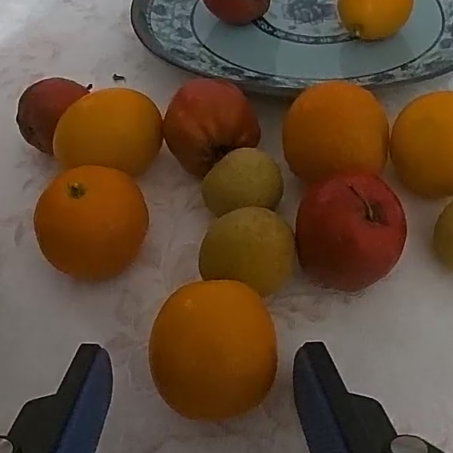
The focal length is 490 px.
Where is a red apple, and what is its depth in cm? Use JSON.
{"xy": [352, 224], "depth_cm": 12.0}
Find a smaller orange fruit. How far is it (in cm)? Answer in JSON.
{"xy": [374, 0], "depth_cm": 17.7}
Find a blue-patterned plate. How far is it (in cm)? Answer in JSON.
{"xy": [299, 47], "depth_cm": 20.1}
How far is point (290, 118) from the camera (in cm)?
14.5
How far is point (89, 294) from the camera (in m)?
0.15
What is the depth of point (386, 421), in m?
0.08
